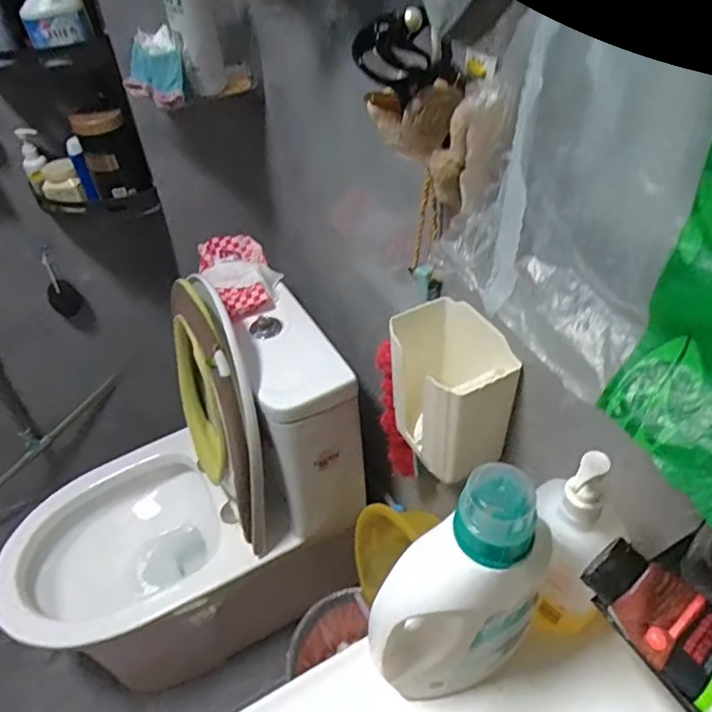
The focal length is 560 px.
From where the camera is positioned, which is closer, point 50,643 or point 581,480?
point 581,480

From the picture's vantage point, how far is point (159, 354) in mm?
1537

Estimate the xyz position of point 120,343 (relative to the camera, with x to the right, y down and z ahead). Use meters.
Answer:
(-0.608, -0.034, 1.421)

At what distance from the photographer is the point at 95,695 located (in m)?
1.188

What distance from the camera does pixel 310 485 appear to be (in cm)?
94.5

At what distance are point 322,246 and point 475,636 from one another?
2.576 ft

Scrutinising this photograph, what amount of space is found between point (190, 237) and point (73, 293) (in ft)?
1.100

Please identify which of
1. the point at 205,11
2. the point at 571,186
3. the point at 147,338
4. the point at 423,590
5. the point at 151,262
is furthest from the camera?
the point at 147,338

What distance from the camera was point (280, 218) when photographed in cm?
110.1

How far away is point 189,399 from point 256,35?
676mm

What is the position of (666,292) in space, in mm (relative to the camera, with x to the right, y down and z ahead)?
(105, -22, 188)

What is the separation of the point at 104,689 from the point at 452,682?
3.365ft

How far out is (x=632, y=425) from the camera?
200 millimetres

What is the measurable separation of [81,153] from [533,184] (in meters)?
1.054

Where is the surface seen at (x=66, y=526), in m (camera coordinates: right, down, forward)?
(-0.575, 0.337, 1.114)

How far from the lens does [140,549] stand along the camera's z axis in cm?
119.2

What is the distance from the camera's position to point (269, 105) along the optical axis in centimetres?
98.7

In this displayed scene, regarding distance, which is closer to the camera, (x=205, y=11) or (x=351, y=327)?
(x=205, y=11)

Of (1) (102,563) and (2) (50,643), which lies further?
(1) (102,563)

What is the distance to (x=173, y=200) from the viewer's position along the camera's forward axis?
3.669 feet

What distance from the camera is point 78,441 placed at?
59.23 inches

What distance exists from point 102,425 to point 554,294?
1527 mm

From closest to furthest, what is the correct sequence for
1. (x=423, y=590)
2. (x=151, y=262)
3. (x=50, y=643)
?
(x=423, y=590), (x=50, y=643), (x=151, y=262)
